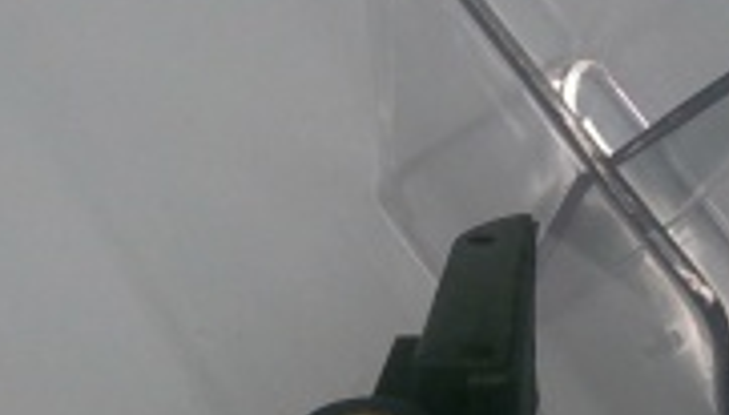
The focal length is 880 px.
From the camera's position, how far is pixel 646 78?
197mm

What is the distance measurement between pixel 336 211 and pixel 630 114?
7.0cm

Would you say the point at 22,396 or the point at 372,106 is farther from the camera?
the point at 372,106

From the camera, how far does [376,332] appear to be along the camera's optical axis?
6.88 inches

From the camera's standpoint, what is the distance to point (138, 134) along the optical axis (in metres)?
0.19

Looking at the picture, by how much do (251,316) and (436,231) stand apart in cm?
3.9

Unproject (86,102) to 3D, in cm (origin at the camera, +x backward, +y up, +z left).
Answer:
(-18.9, 2.1, 5.3)

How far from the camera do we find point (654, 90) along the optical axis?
0.20 metres

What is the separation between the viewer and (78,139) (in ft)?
0.61

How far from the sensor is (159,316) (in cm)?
17.4

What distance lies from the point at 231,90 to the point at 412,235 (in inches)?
1.91

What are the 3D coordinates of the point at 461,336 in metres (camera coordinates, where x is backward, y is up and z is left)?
(-0.077, -0.011, -0.009)

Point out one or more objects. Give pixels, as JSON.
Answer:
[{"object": "clear box", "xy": [541, 6]}]

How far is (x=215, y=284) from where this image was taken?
17.7 centimetres

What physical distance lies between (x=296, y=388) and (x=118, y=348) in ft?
0.11

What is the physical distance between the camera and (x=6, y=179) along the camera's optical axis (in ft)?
0.60

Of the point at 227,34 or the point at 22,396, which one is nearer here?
the point at 22,396
